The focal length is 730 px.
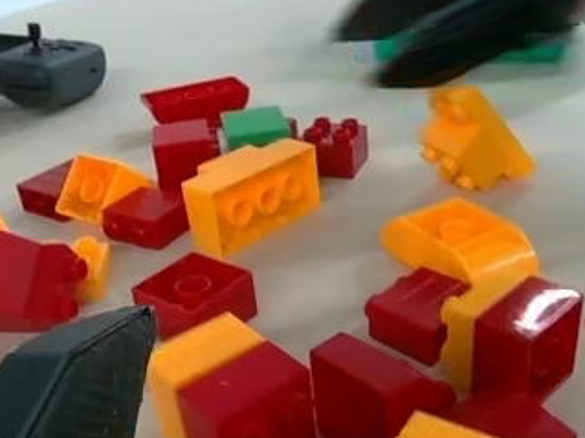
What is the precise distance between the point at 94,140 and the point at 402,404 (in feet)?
1.140

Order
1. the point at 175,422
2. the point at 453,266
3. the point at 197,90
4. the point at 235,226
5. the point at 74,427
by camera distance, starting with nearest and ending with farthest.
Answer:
the point at 74,427
the point at 175,422
the point at 453,266
the point at 235,226
the point at 197,90

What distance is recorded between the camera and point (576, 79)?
0.505 metres

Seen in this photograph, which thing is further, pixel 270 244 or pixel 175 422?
pixel 270 244

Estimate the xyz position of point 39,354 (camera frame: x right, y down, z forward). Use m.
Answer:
(-0.027, 0.015, 0.078)

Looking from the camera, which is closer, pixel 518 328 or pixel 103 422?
pixel 103 422

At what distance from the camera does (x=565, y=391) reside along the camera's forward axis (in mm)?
222

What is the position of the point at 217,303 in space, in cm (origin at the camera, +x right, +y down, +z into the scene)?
(-2.6, 3.0, 25.3)

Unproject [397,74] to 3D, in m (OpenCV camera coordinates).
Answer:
(0.047, -0.064, 0.327)

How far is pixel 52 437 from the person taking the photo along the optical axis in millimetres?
68

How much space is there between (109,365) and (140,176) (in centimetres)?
28.0

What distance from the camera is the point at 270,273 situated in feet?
1.002

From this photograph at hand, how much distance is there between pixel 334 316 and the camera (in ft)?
0.894

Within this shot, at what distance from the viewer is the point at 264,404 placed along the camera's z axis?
0.184 m

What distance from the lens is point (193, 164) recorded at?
1.175 ft

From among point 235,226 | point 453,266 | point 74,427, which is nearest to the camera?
point 74,427

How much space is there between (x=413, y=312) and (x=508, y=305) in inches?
1.34

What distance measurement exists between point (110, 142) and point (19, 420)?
42.5cm

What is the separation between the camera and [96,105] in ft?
1.811

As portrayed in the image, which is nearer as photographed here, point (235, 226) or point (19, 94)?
point (235, 226)

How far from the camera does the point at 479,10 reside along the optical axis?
1.013ft

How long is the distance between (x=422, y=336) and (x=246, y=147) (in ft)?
0.482

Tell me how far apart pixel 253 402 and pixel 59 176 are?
9.37 inches
